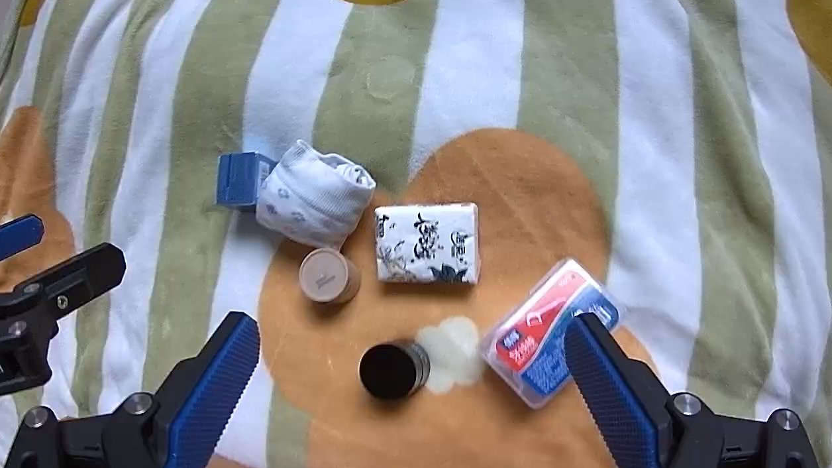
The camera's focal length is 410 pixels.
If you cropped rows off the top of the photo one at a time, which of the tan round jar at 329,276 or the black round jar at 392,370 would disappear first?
the tan round jar

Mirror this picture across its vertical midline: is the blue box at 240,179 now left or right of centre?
right

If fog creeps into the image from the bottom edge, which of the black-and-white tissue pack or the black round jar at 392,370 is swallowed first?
the black round jar

